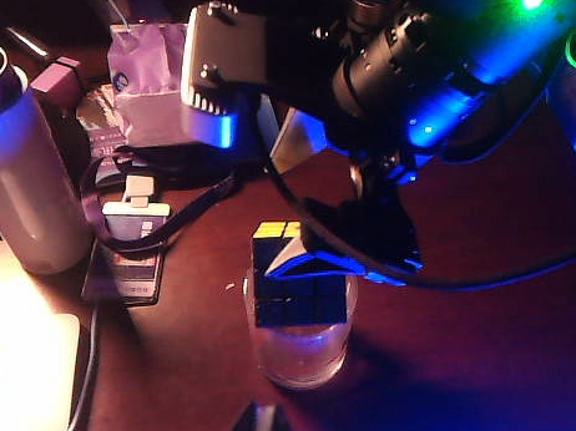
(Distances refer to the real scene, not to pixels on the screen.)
So how far is pixel x=127, y=151 from pixel x=282, y=280?
=> It comes to 11.6 inches.
So how far is pixel x=82, y=170 from pixel x=188, y=356?
=> It comes to 9.0 inches.
So how far is pixel x=243, y=28 from pixel x=201, y=122?
=> It comes to 1.9 inches.
